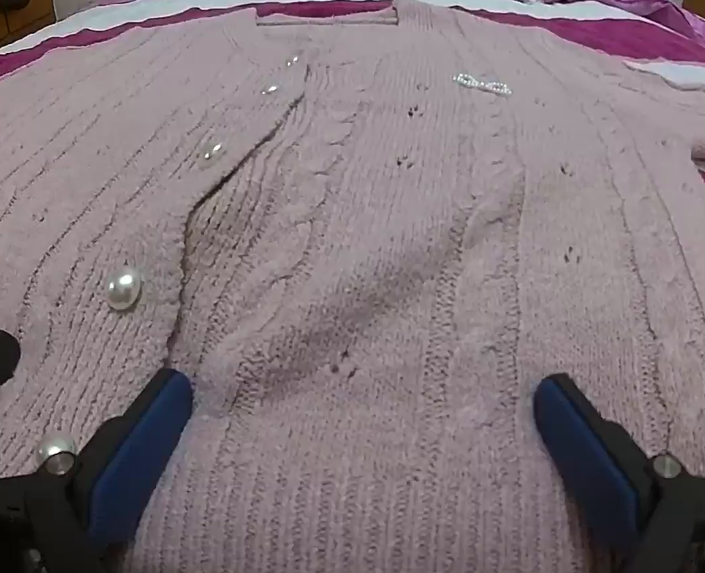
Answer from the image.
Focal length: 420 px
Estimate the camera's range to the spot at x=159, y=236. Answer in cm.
Roughly 12.5 cm.
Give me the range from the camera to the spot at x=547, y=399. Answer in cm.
The spot at x=547, y=399 sits about 9.2 cm away.
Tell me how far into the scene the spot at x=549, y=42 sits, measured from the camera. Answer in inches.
It's about 11.3 in away.
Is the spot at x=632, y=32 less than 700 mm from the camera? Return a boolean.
True
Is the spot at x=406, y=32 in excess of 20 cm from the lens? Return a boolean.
True
